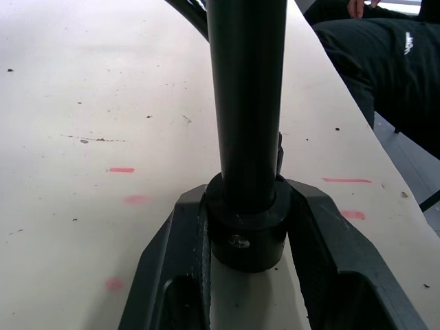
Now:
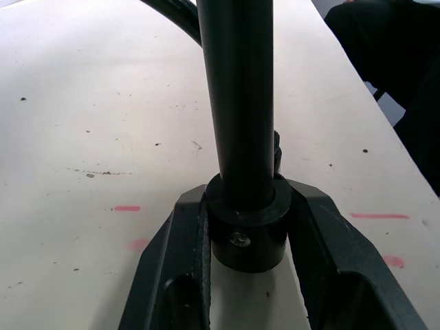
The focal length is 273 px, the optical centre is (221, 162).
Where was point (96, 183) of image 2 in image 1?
[91, 148]
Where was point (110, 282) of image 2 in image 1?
[108, 230]
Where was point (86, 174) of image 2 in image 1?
[81, 140]
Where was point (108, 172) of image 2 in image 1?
[102, 139]
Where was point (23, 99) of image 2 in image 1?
[9, 70]
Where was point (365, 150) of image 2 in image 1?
[337, 129]
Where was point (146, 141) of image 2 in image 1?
[137, 114]
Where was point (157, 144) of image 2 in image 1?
[148, 117]
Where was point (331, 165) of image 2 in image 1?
[307, 139]
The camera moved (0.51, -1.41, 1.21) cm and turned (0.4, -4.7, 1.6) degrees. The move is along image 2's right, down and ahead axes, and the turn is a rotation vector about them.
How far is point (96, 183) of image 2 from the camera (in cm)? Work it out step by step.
Match in image 1: (91, 148)
Lens distortion: small
Without the rotation = (91, 148) rotated by (-0.4, 4.7, -1.6) degrees = (117, 154)
Disparity in y = 154 − 183 = -29 px
Pixels from centre = 154 − 162 = -8 px
Depth = (focal length × move down − pixels from centre × move ahead) / disparity = (273 × (-1.41) − (-8) × 1.21) / (-29) = (-384.93 − (-9.68)) / (-29) = -375.25 / (-29) = 12.9 cm
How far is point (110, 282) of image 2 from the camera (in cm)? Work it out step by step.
Match in image 1: (108, 230)
Lens distortion: small
Without the rotation = (108, 230) rotated by (-0.4, 4.7, -1.6) degrees = (135, 233)
Disparity in y = 233 − 282 = -49 px
Pixels from centre = 233 − 162 = 71 px
Depth = (focal length × move down − pixels from centre × move ahead) / disparity = (273 × (-1.41) − 71 × 1.21) / (-49) = (-384.93 − 85.91) / (-49) = -470.84 / (-49) = 9.6 cm
